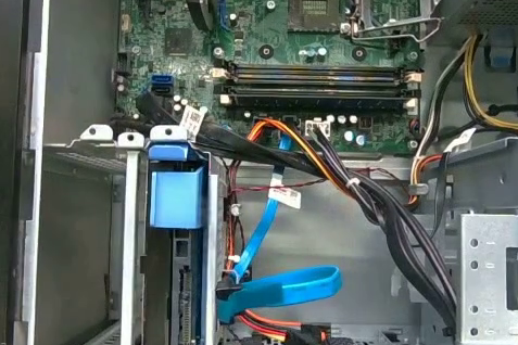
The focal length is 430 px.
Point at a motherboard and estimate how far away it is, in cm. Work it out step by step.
Location: (292, 13)
Edge pixels: (121, 22), (420, 42)
Apparent span = √((420 − 121)² + (42 − 22)²) = 300 px
Real span ≈ 24.1 cm
Distance = focal length × real span / apparent span = 430 × 24.1 / 300 = 34.5 cm
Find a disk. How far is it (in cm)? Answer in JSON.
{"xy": [179, 284], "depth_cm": 20.3}
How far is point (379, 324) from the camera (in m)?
0.351
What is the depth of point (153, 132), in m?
0.200
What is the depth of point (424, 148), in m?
0.332
